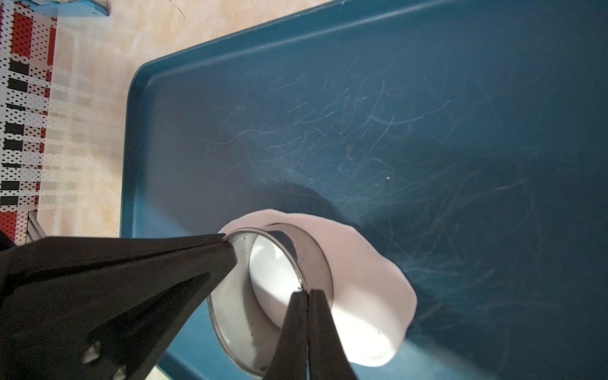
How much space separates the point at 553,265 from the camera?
0.086 meters

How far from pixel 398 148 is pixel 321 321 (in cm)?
8.6

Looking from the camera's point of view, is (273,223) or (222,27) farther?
(222,27)

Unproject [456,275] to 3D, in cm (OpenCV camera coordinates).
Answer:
(7.2, 4.0, 10.1)

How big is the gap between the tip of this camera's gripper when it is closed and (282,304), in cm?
4.4

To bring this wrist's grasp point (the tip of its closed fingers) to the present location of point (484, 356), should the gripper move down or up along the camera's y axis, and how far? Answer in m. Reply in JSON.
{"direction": "down", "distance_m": 0.021}

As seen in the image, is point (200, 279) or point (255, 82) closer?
point (200, 279)

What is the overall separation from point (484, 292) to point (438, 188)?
4.8cm

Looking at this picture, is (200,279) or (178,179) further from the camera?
(178,179)

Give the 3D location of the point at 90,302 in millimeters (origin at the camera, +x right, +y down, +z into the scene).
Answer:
(-76, 38, 75)

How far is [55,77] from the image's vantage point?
0.371 metres

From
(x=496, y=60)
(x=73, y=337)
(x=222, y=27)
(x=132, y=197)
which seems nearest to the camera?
(x=73, y=337)

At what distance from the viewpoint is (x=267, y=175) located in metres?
0.152

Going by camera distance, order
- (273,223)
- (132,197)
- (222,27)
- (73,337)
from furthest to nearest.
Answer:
(132,197)
(222,27)
(273,223)
(73,337)

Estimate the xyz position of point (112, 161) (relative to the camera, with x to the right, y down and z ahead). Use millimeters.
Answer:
(-248, -30, 272)

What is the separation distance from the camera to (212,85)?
0.180 meters

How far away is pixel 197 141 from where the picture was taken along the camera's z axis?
0.618 feet

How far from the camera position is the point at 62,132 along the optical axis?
0.356 m

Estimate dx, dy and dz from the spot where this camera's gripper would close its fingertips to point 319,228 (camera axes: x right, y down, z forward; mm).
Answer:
(7, -27, 36)

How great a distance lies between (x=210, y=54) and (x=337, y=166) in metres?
0.145

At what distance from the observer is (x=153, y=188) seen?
22.2cm

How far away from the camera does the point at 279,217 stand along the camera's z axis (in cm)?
14.4

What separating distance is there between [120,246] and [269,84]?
4.83 inches

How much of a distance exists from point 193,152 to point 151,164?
0.071m

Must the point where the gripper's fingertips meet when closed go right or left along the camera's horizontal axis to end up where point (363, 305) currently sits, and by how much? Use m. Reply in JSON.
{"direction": "right", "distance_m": 0.032}

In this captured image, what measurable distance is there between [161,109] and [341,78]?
7.53 inches

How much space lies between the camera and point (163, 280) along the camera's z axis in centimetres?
9.4
